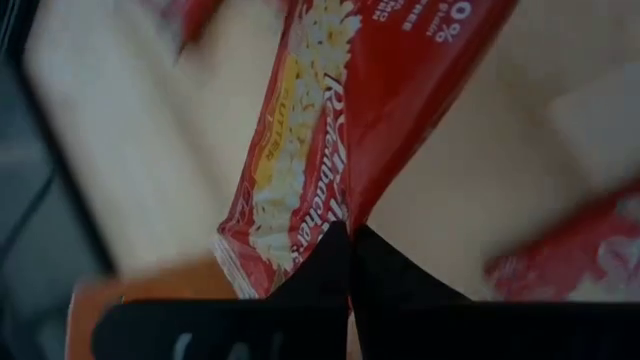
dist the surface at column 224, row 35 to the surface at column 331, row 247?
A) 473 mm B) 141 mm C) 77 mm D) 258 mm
D
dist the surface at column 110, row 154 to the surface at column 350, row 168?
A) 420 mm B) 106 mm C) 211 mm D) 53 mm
A
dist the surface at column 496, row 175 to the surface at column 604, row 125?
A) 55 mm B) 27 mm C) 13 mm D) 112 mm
A
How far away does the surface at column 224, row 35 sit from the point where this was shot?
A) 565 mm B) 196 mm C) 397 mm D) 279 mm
D
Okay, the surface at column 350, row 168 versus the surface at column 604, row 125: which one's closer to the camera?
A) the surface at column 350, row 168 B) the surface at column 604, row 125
A
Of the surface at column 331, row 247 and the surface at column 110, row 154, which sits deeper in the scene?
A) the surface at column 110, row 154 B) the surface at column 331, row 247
A
